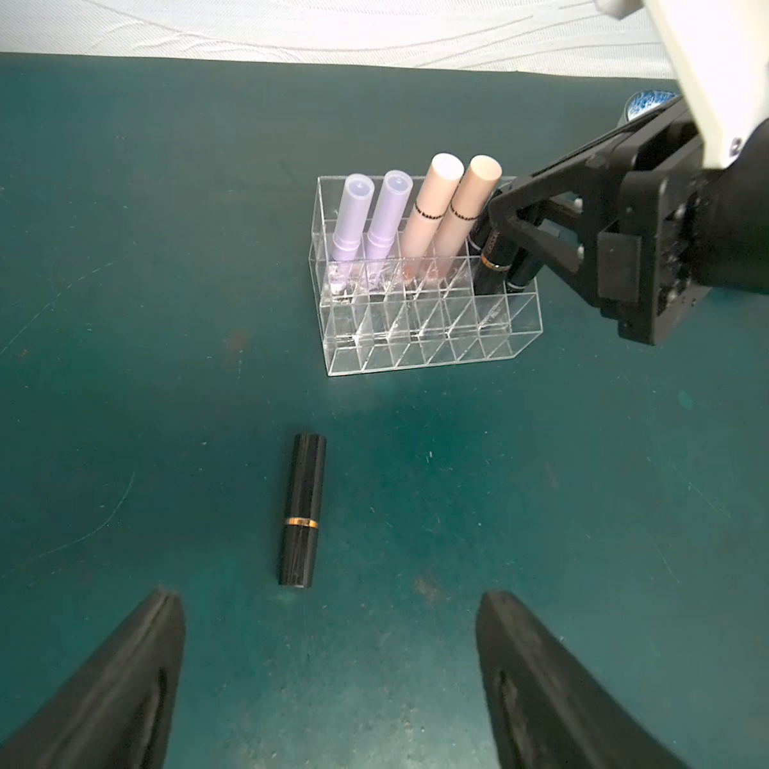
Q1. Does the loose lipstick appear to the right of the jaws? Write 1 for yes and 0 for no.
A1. 0

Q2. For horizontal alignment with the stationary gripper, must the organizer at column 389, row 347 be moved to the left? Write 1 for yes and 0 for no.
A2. 1

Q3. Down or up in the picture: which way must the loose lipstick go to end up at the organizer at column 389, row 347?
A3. up

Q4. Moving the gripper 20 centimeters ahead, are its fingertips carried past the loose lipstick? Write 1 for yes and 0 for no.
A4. 1

